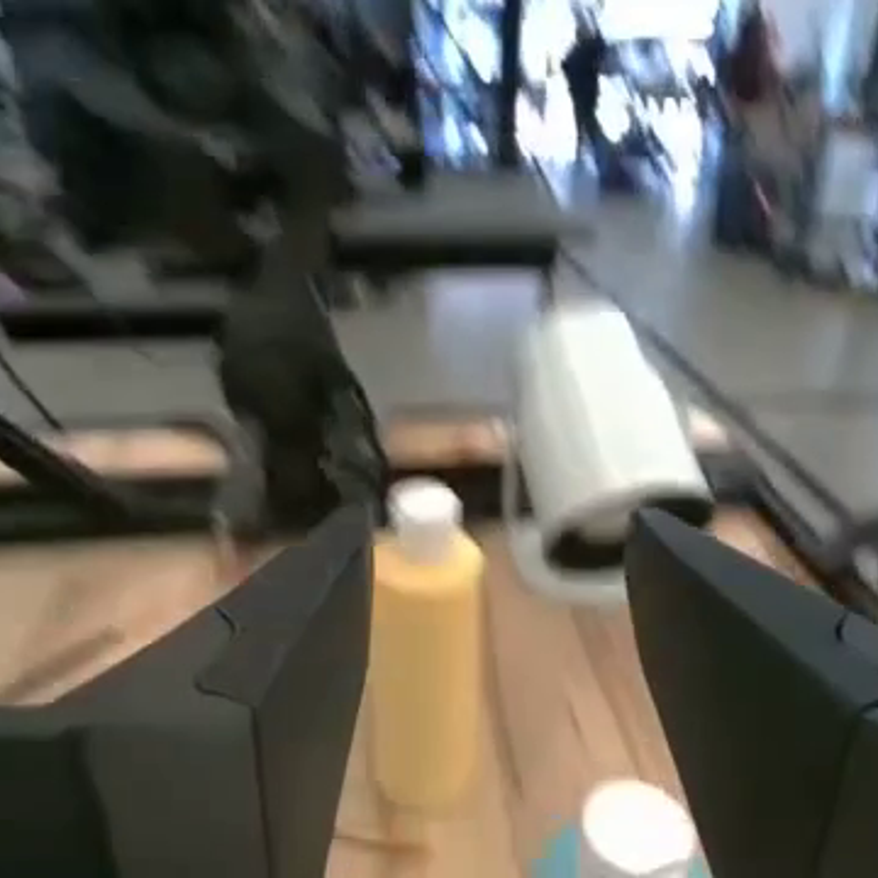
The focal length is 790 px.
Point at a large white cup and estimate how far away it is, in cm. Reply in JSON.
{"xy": [603, 452], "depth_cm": 45.5}
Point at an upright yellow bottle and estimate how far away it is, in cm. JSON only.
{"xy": [425, 647], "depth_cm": 33.8}
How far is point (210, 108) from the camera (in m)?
0.293
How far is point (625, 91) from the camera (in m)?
4.434
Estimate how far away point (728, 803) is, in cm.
7.7
